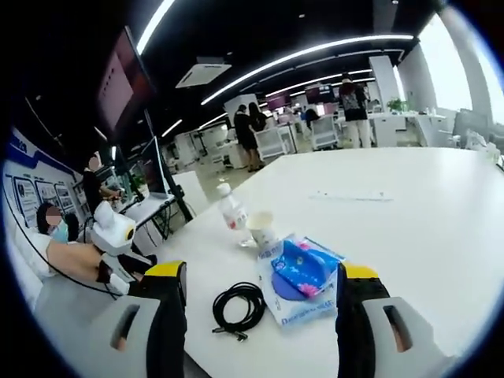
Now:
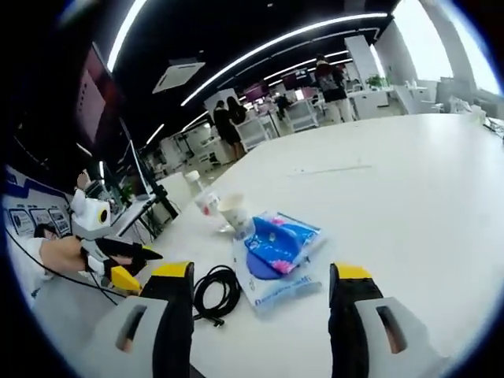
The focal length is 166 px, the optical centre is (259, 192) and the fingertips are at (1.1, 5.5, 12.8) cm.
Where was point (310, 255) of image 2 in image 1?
[332, 281]
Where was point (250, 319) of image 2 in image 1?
[273, 335]
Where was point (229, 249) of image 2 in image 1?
[253, 266]
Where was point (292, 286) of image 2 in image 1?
[317, 309]
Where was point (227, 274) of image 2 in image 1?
[252, 291]
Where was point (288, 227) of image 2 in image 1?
[315, 254]
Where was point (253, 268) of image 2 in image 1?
[279, 288]
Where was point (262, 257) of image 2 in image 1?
[289, 279]
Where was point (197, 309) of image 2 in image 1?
[217, 322]
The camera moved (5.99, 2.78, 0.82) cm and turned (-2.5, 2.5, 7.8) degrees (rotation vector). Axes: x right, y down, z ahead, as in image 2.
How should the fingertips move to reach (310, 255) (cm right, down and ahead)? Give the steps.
Same point in image 1: (332, 281)
Lens distortion: too large to triangulate
Estimated depth: about 26.5 cm
Right of the camera: about 8.7 cm
Down from the camera: about 10.9 cm
From the fingertips = (right, down, depth) - fingertips = (8.7, 10.9, 26.5) - (1.1, 5.5, 12.8) = (7.6, 5.4, 13.7) cm
Would closing now pinch that exact spot? no
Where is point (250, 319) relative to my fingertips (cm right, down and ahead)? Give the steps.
Same point in image 1: (273, 335)
Lens distortion: too large to triangulate
Estimated depth: about 19.9 cm
Right of the camera: about -1.5 cm
Down from the camera: about 19.4 cm
From the fingertips = (right, down, depth) - fingertips = (-1.5, 19.4, 19.9) - (1.1, 5.5, 12.8) = (-2.6, 13.9, 7.1) cm
Would closing now pinch that exact spot? no
